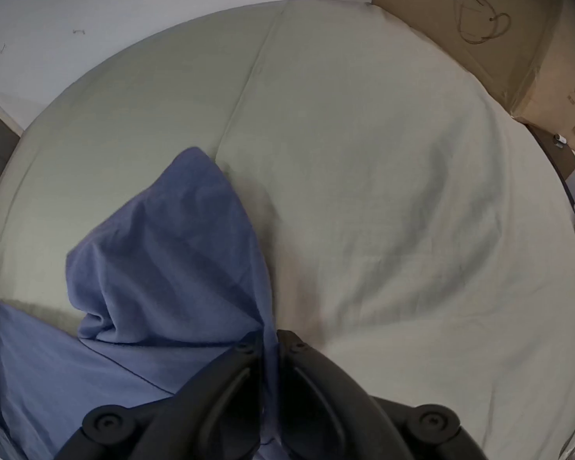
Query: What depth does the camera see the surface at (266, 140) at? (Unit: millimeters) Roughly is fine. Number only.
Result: 167
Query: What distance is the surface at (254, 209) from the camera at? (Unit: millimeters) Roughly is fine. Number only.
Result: 144
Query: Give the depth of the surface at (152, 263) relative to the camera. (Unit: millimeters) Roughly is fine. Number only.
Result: 129
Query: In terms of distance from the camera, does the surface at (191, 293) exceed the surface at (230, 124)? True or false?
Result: false
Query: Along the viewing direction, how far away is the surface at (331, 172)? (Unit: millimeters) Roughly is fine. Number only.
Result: 152
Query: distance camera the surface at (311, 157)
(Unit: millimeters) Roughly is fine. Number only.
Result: 158
